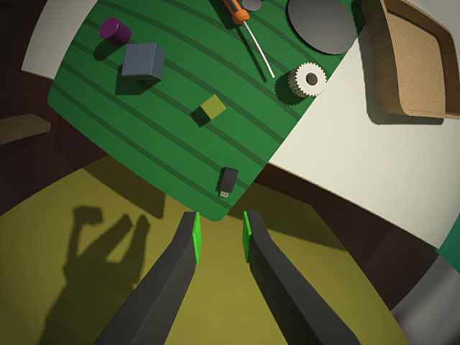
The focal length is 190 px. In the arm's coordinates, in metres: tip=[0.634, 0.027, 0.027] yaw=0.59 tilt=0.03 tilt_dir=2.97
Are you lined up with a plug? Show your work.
Plug: at (228, 181)
Spot straight below the gripper: (222, 183)
Error right in the picture ≈ 0.006 m
Error up in the picture ≈ 0.001 m
Picture right, in the arm's axes = (cos(yaw), sin(yaw)) = (cos(0.59), sin(0.59)) = (0.831, 0.556)
Picture up, in the arm's axes = (-sin(yaw), cos(yaw)) = (-0.556, 0.831)
Move = error right · picture right + error up · picture up = 0.006 · (0.831, 0.556) + 0.001 · (-0.556, 0.831) = (0.004, 0.004) m
New position = tip + move = (0.634, 0.027) + (0.004, 0.004) = (0.638, 0.031) m
Distance to move = √(0.004² + 0.004²) = 0.006 m
Lined up (within 0.02 m)? 0.006 < 0.02, so yes
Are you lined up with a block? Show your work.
Block: at (213, 107)
Spot straight below the gripper: (222, 183)
Error right in the picture ≈ -0.008 m
Error up in the picture ≈ 0.075 m
Picture right, in the arm's axes = (cos(yaw), sin(yaw)) = (cos(0.59), sin(0.59)) = (0.831, 0.556)
Picture up, in the arm's axes = (-sin(yaw), cos(yaw)) = (-0.556, 0.831)
Move = error right · picture right + error up · picture up = -0.008 · (0.831, 0.556) + 0.075 · (-0.556, 0.831) = (-0.048, 0.058) m
New position = tip + move = (0.634, 0.027) + (-0.048, 0.058) = (0.586, 0.085) m
Distance to move = √((-0.048)² + 0.058²) = 0.075 m
Lined up (within 0.02 m)? 0.075 ≥ 0.02, so no
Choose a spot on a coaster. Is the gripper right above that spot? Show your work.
Coaster: at (323, 24)
Spot straight below the gripper: (222, 183)
Error right in the picture ≈ 0.106 m
Error up in the picture ≈ 0.178 m
Picture right, in the arm's axes = (cos(yaw), sin(yaw)) = (cos(0.59), sin(0.59)) = (0.831, 0.556)
Picture up, in the arm's axes = (-sin(yaw), cos(yaw)) = (-0.556, 0.831)
Move = error right · picture right + error up · picture up = 0.106 · (0.831, 0.556) + 0.178 · (-0.556, 0.831) = (-0.011, 0.207) m
New position = tip + move = (0.634, 0.027) + (-0.011, 0.207) = (0.623, 0.234) m
Distance to move = √((-0.011)² + 0.207²) = 0.207 m
Lined up (within 0.02 m)? 0.207 ≥ 0.02, so no
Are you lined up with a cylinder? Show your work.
Cylinder: at (115, 31)
Spot straight below the gripper: (222, 183)
Error right in the picture ≈ -0.101 m
Error up in the picture ≈ 0.157 m
Picture right, in the arm's axes = (cos(yaw), sin(yaw)) = (cos(0.59), sin(0.59)) = (0.831, 0.556)
Picture up, in the arm's axes = (-sin(yaw), cos(yaw)) = (-0.556, 0.831)
Move = error right · picture right + error up · picture up = -0.101 · (0.831, 0.556) + 0.157 · (-0.556, 0.831) = (-0.171, 0.074) m
New position = tip + move = (0.634, 0.027) + (-0.171, 0.074) = (0.463, 0.101) m
Distance to move = √((-0.171)² + 0.074²) = 0.186 m
Lined up (within 0.02 m)? 0.186 ≥ 0.02, so no
